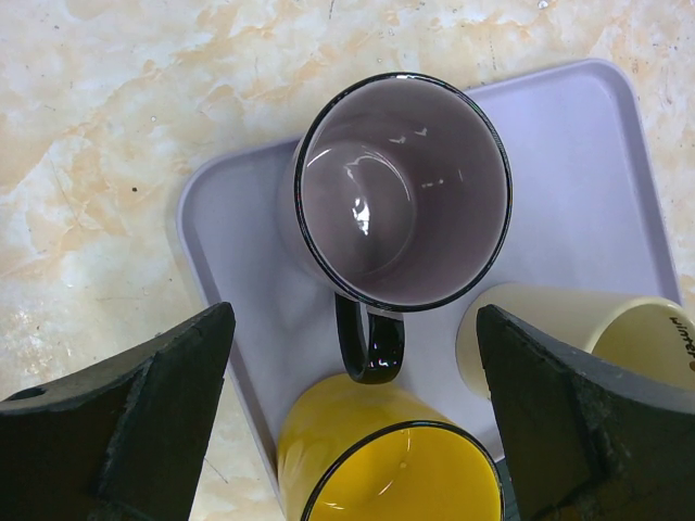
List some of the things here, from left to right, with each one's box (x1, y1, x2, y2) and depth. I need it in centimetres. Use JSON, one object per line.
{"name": "light purple tray", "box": [178, 60, 681, 492], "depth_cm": 29.0}
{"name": "yellow mug", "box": [278, 374, 504, 521], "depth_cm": 15.6}
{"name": "gray mug", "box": [278, 73, 511, 383], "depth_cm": 24.0}
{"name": "yellow mug", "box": [456, 283, 695, 398], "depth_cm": 20.8}

